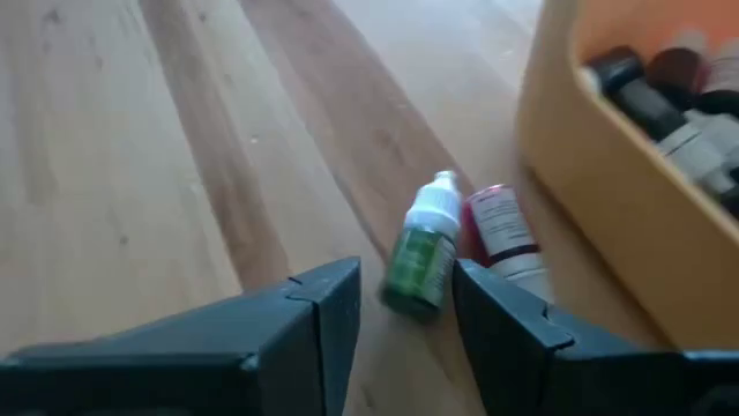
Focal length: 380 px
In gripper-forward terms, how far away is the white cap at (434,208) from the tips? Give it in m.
0.008 m
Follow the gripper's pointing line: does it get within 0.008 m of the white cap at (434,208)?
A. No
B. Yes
A.
